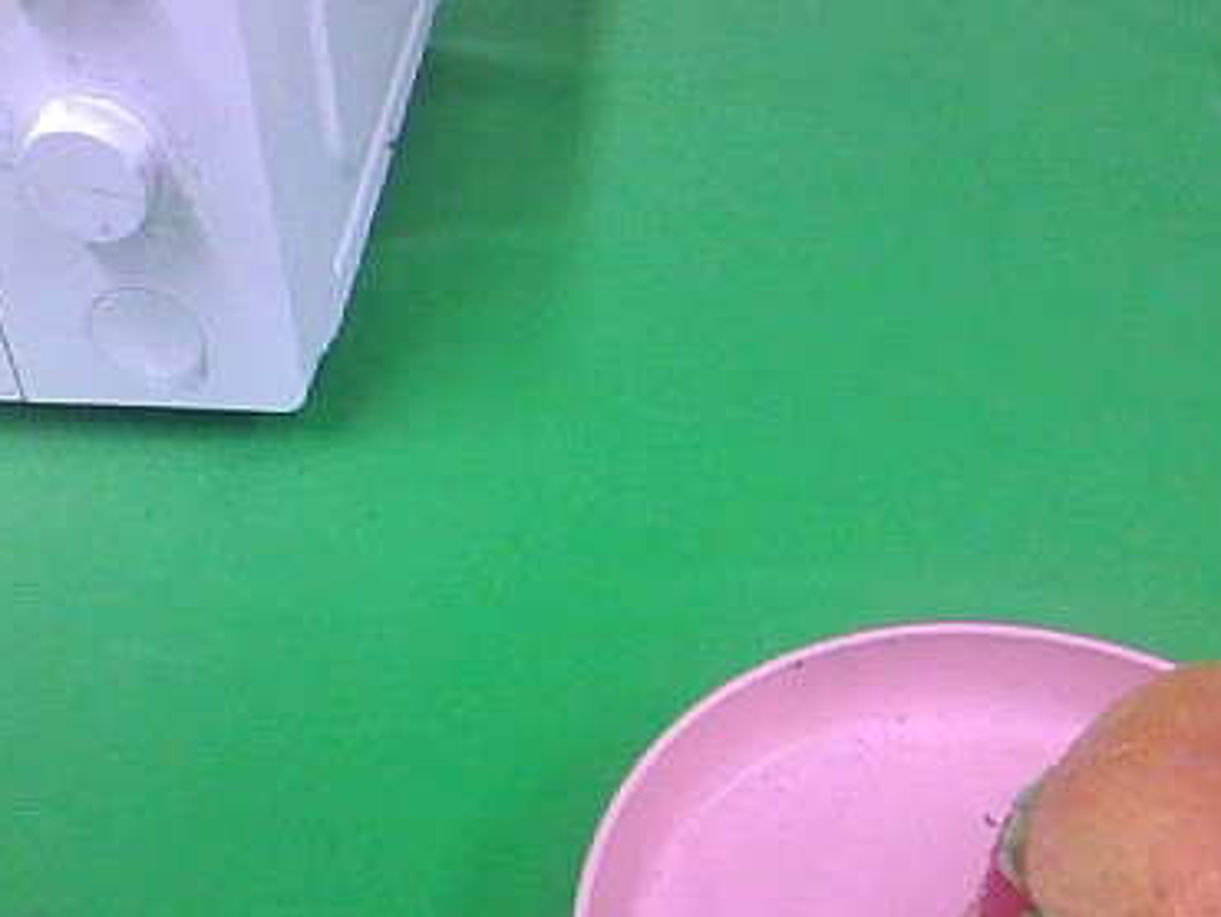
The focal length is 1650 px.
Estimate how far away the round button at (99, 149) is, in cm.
46.3
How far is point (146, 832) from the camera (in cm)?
43.6
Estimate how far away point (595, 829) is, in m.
0.435
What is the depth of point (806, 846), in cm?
42.4
